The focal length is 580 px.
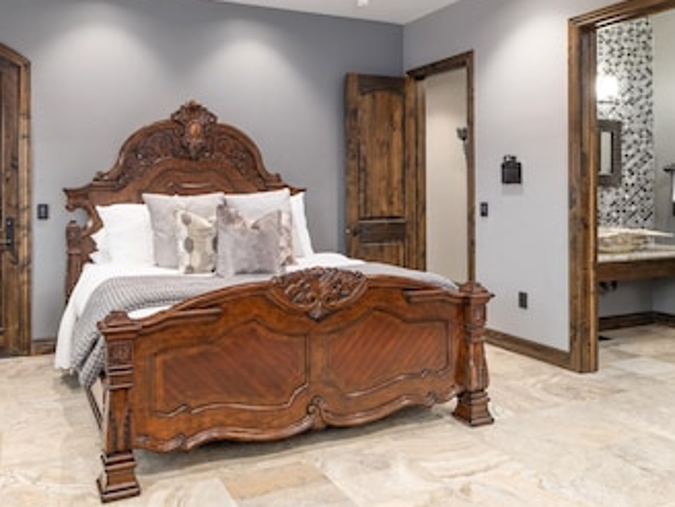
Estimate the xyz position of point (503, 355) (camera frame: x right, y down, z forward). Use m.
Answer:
(1.20, 0.75, 4.60)

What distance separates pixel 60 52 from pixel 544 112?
11.7ft

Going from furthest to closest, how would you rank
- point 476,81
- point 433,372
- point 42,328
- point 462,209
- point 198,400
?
point 462,209 → point 476,81 → point 42,328 → point 433,372 → point 198,400

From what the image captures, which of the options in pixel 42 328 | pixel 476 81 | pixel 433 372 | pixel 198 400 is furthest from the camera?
pixel 476 81

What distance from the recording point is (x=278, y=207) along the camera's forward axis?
13.6 feet

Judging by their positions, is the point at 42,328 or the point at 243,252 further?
the point at 42,328

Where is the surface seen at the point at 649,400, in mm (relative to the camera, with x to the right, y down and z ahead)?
(1762, 833, 3694)

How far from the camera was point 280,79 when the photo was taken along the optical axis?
4933 millimetres

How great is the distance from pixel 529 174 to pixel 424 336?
196 cm

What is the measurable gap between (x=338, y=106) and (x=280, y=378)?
3.22 metres

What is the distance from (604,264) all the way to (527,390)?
1336 millimetres

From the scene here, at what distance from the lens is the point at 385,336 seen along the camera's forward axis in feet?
9.60

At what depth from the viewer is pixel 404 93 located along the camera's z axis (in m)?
5.37

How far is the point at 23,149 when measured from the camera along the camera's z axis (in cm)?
392

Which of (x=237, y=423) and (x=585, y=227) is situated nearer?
(x=237, y=423)

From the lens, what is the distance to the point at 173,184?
4368 mm

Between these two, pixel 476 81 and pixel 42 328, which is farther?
pixel 476 81

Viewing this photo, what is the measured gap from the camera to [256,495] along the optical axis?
2329 mm

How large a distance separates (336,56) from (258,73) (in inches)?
31.7

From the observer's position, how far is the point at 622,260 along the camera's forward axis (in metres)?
4.78

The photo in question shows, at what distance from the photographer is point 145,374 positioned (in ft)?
7.53

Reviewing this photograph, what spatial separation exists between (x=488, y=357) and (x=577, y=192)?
1.34 metres

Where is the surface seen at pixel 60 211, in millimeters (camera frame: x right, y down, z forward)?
(-2099, -319, 4105)
